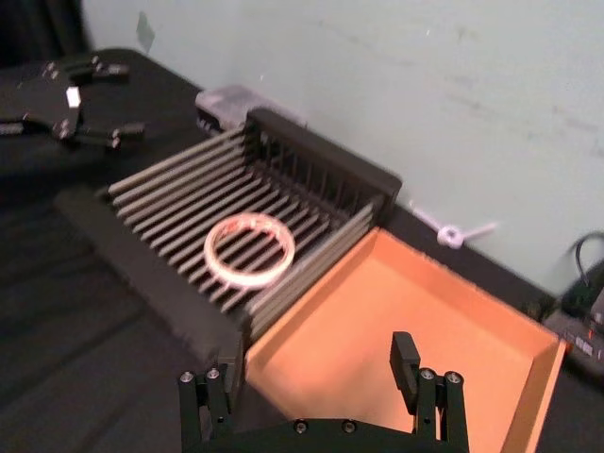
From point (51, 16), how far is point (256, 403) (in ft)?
3.12

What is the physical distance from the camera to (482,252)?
449 mm

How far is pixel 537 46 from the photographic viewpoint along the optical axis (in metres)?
0.31

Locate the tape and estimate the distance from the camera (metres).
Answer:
[250, 249], 0.403 metres

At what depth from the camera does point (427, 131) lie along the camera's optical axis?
424mm

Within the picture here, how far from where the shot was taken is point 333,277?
35.7 cm

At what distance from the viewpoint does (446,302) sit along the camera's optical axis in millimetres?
388

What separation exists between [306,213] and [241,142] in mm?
125

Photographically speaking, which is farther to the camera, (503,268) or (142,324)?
(503,268)

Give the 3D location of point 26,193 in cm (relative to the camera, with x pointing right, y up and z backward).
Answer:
(-34.3, 4.7, -45.4)

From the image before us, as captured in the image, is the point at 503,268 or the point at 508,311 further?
the point at 503,268

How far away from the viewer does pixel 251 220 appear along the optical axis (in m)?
0.42

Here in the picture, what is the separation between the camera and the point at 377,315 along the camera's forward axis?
1.219ft

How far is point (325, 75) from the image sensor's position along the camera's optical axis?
0.49 m

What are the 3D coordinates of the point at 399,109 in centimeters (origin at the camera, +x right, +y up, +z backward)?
(11.2, 14.4, -43.5)

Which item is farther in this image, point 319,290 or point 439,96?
point 439,96

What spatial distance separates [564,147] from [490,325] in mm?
180

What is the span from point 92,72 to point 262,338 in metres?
0.32
